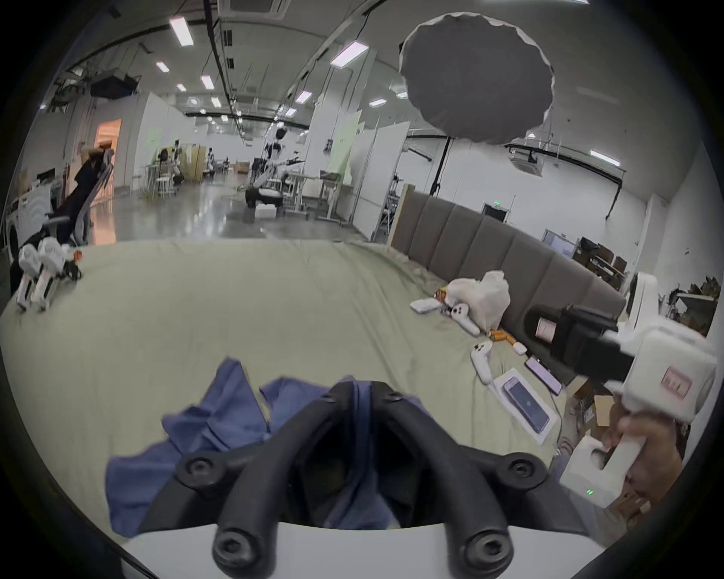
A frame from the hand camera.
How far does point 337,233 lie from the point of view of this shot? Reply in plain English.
Point 337,233 lies at roughly 308.9 cm from the camera.
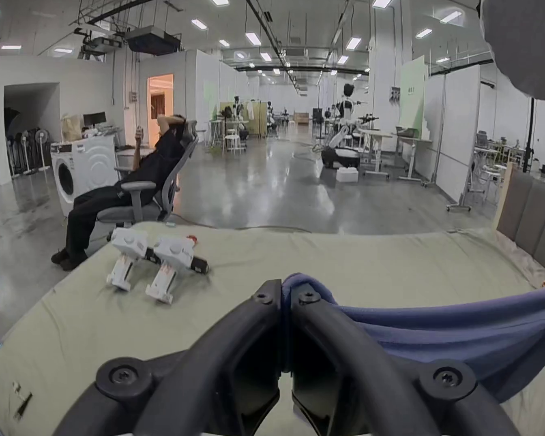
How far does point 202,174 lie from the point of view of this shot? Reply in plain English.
Point 202,174 lies at roughly 376.9 cm from the camera.
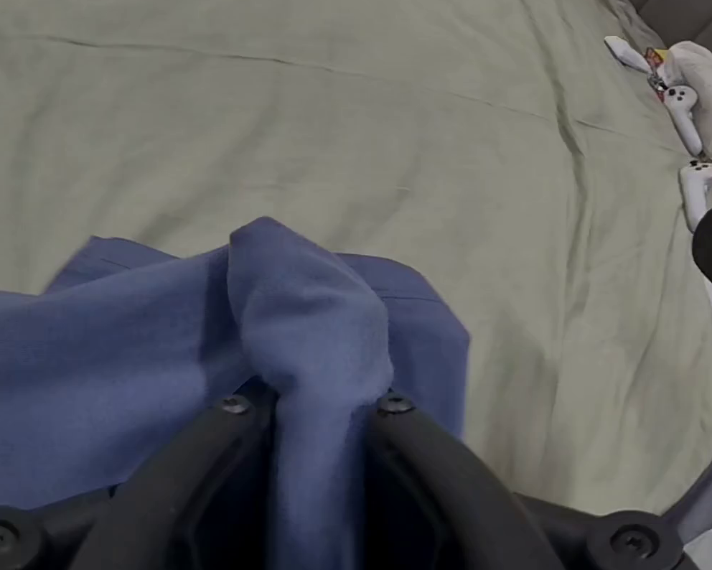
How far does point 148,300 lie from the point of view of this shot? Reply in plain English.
Point 148,300 lies at roughly 12.4 cm from the camera.
